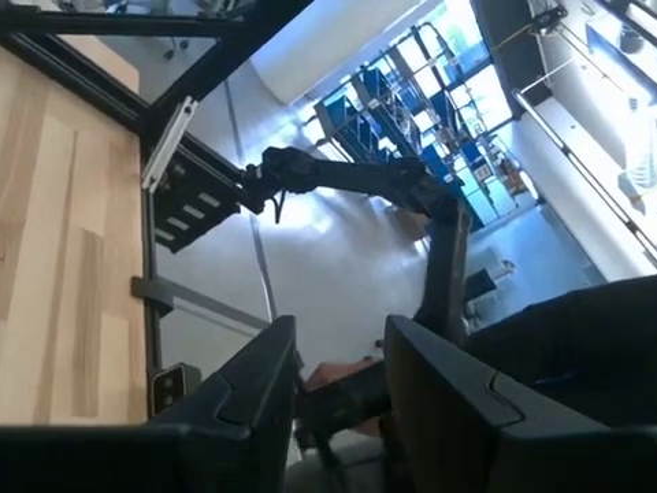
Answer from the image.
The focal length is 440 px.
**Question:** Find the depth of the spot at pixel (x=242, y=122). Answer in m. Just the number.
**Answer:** 3.51

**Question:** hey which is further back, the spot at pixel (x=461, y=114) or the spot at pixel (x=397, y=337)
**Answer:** spot at pixel (x=461, y=114)

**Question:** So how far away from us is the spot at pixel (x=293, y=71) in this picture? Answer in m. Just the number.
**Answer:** 4.52

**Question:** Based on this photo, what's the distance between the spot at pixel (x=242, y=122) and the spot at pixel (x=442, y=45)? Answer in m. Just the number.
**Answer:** 2.46

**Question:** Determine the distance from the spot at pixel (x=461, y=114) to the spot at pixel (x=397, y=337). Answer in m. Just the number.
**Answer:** 5.29

